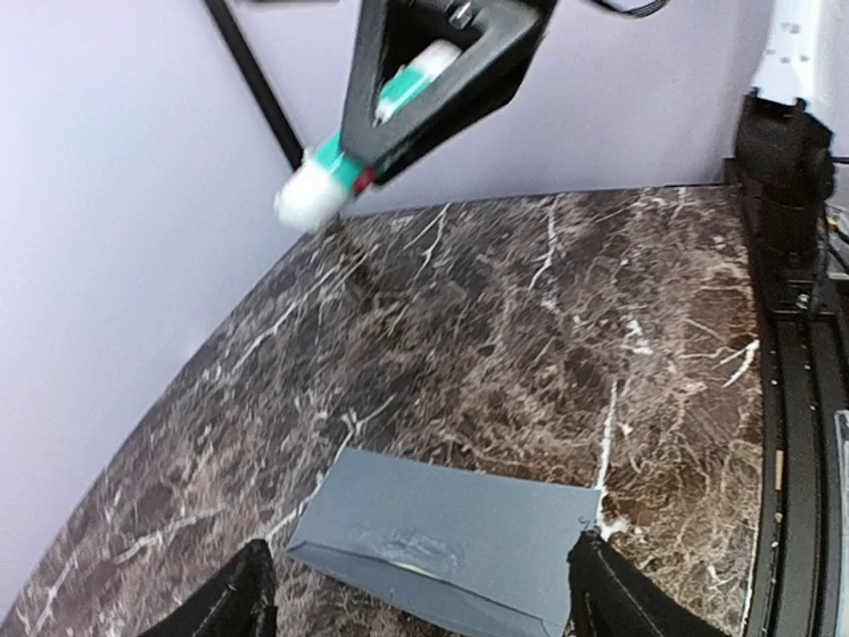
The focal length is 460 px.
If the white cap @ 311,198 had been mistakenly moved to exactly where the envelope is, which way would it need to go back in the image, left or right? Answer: Left.
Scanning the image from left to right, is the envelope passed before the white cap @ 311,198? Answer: No.
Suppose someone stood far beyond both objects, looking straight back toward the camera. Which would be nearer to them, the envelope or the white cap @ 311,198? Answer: The envelope.
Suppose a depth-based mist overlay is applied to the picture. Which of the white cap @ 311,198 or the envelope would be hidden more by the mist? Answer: The envelope.
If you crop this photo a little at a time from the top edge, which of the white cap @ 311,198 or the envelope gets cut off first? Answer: The white cap.
